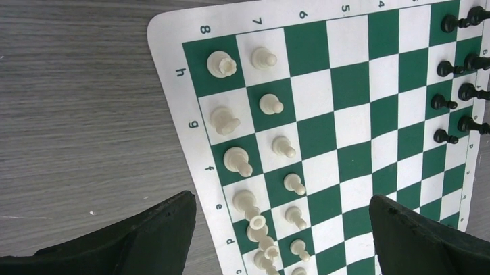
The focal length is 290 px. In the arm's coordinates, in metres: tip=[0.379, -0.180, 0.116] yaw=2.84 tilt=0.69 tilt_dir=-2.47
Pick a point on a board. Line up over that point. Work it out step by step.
Board: pixel (361, 48)
Spot straight below the gripper: (236, 153)
Offset right in the picture ≈ 0.114 m
Offset up in the picture ≈ 0.077 m
Picture right, in the arm's axes = (cos(yaw), sin(yaw)) = (cos(2.84), sin(2.84)) = (-0.955, 0.297)
Picture up, in the arm's axes = (-sin(yaw), cos(yaw)) = (-0.297, -0.955)
Move = offset right × picture right + offset up × picture up = 0.114 × (-0.955, 0.297) + 0.077 × (-0.297, -0.955) = (-0.132, -0.040) m
Target = tip + move = (0.379, -0.180) + (-0.132, -0.040) = (0.247, -0.220) m
Length of the move = √((-0.132)² + (-0.040)²) = 0.138 m
Lined up before the move (within 0.02 m)? 0.138 ≥ 0.02, so no
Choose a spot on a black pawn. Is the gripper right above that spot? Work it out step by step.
Black pawn: pixel (443, 137)
Spot straight below the gripper: (236, 153)
Offset right in the picture ≈ 0.229 m
Offset up in the picture ≈ -0.009 m, ignoring height (the point only appears above the landing spot because of the viewpoint)
Picture right, in the arm's axes = (cos(yaw), sin(yaw)) = (cos(2.84), sin(2.84)) = (-0.955, 0.297)
Picture up, in the arm's axes = (-sin(yaw), cos(yaw)) = (-0.297, -0.955)
Move = offset right × picture right + offset up × picture up = 0.229 × (-0.955, 0.297) + (-0.009) × (-0.297, -0.955) = (-0.216, 0.077) m
Target = tip + move = (0.379, -0.180) + (-0.216, 0.077) = (0.163, -0.103) m
Length of the move = √((-0.216)² + 0.077²) = 0.229 m
Lined up (within 0.02 m)? 0.229 ≥ 0.02, so no
